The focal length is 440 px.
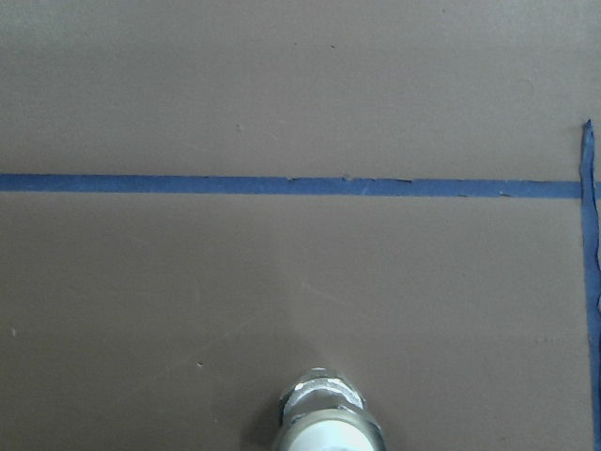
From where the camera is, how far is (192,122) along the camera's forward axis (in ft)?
0.819

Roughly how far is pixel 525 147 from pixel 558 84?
0.043 meters

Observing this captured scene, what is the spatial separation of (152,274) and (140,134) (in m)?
0.080

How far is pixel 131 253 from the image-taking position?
24.2 cm

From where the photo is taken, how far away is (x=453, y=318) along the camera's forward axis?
237 millimetres

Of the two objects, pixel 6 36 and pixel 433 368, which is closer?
pixel 433 368

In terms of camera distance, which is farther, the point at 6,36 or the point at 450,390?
the point at 6,36

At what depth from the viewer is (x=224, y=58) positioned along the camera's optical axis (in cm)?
25.2

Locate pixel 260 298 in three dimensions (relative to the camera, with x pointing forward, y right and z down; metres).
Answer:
(0.239, -0.022, 0.038)

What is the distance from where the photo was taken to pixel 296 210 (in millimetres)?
244

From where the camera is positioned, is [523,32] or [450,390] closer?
[450,390]

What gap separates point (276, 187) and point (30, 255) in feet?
0.464

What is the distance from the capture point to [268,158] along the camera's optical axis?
0.812 feet

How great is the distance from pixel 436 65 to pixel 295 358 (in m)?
0.184

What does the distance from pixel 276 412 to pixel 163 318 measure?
7.9 cm

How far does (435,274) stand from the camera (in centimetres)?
23.9

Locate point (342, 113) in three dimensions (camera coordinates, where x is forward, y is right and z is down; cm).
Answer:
(24.9, 2.4, -6.5)

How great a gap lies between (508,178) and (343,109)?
0.101 metres

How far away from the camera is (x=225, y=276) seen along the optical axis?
24.1 cm

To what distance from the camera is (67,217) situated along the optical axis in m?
0.244

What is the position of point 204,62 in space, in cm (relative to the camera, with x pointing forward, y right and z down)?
(25.2, -5.6, -9.6)
